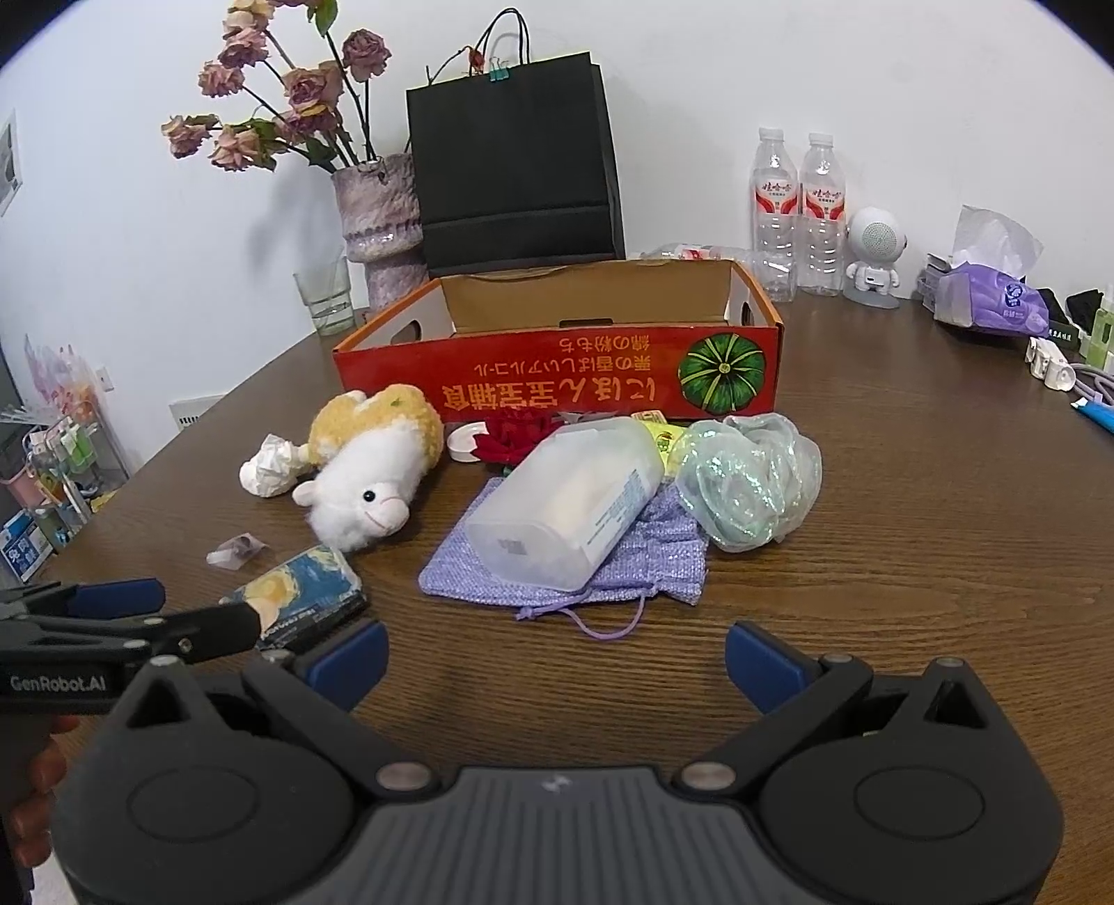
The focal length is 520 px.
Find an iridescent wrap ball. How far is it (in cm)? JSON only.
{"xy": [749, 481], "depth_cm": 22.1}
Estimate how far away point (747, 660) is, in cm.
11.6
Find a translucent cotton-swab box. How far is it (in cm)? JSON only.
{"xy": [565, 502], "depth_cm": 23.0}
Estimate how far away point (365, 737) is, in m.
0.06
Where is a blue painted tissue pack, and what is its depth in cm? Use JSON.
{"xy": [307, 592], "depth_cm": 24.8}
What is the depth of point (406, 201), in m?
0.61
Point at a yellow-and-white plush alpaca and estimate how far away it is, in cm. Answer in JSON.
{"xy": [370, 481], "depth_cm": 27.6}
